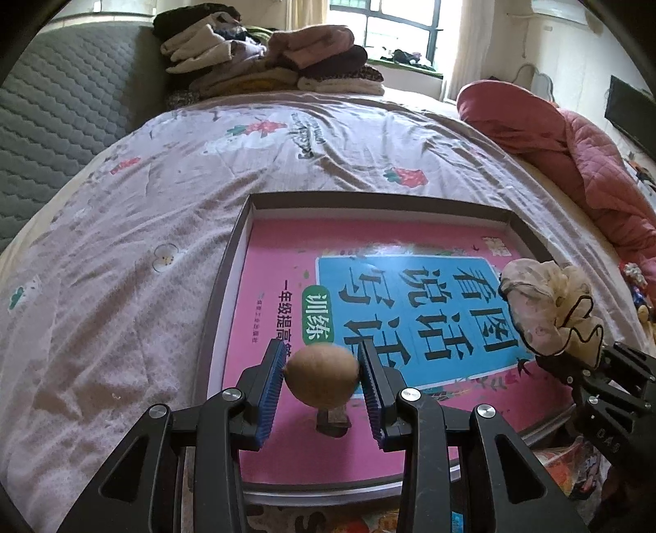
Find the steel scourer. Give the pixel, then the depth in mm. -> Not in frame
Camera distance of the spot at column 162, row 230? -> 212 mm
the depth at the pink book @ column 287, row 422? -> 119 mm
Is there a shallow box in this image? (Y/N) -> Y
